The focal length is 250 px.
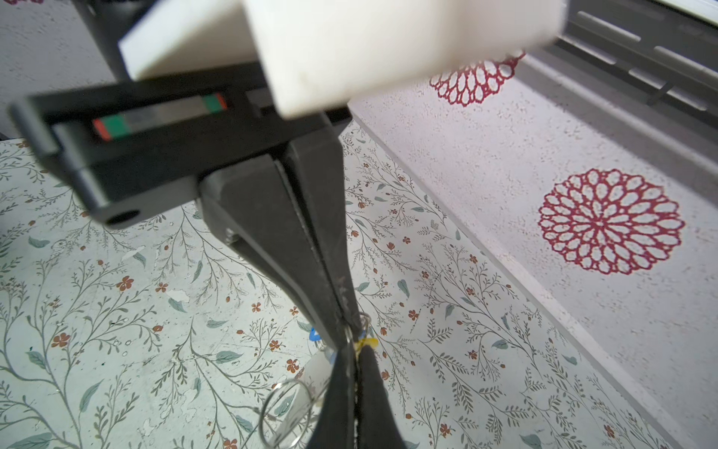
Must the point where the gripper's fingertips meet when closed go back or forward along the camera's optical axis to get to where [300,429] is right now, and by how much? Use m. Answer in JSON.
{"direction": "forward", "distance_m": 0.203}

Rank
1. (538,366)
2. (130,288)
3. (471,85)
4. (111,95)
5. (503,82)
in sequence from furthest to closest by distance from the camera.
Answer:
(471,85), (503,82), (538,366), (130,288), (111,95)

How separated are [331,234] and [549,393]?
50.0cm

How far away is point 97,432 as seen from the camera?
0.854ft

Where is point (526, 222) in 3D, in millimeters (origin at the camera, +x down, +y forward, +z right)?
(8, 501, 338)

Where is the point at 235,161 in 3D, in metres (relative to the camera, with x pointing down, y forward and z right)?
(-0.016, 0.073, -0.035)

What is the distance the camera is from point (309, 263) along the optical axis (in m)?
0.089

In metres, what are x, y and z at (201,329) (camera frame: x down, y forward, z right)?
(0.139, 0.335, -0.208)

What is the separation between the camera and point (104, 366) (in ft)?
0.956

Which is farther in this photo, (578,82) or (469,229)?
(469,229)

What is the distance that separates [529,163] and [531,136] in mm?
45

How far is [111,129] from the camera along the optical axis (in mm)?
60

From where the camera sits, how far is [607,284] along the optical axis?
1.416ft

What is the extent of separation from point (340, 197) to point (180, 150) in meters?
0.050

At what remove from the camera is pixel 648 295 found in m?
0.394

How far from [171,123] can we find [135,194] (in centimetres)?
2.0

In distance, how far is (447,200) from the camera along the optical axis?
614 mm

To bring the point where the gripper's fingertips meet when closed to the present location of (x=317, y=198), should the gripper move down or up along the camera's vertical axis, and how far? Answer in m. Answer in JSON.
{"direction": "up", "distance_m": 0.057}

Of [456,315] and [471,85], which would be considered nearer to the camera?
[456,315]

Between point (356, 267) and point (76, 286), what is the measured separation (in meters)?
0.388

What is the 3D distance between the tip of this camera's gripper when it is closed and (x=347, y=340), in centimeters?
0.9

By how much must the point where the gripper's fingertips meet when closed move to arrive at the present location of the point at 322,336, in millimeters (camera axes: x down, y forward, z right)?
(-5, 8, -13)

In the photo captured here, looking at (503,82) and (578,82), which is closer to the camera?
(578,82)

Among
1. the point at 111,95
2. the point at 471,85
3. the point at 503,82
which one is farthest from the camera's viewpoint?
the point at 471,85

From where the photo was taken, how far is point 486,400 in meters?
0.366

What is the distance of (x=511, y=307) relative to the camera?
0.471 metres

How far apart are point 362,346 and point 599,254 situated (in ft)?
1.737
